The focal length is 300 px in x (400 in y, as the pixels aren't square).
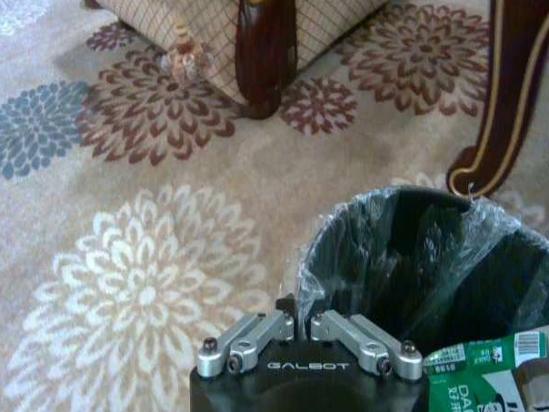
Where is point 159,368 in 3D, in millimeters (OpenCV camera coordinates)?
(-197, 209, 509)

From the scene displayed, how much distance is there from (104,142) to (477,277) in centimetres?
93.2

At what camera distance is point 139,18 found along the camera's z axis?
1.022m

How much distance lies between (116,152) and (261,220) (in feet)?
1.539

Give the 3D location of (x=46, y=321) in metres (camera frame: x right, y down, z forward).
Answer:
(-0.436, 0.166, 0.575)

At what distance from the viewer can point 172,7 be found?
2.765 feet

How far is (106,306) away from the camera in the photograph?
1.905ft

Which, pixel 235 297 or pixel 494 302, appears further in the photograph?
pixel 235 297

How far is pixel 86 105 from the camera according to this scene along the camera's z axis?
0.992 meters

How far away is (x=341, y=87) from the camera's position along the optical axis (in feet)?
3.052

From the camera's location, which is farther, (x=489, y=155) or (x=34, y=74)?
(x=34, y=74)

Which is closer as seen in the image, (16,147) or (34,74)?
(16,147)

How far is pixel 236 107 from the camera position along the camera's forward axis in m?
0.911

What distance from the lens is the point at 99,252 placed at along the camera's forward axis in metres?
0.656

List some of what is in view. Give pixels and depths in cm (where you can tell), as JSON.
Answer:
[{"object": "trash bin", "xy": [497, 288], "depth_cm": 26.1}, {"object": "green printed package", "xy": [480, 379]}]

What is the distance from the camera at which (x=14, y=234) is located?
703mm

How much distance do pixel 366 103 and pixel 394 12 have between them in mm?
530

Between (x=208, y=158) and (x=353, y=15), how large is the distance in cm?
64.2
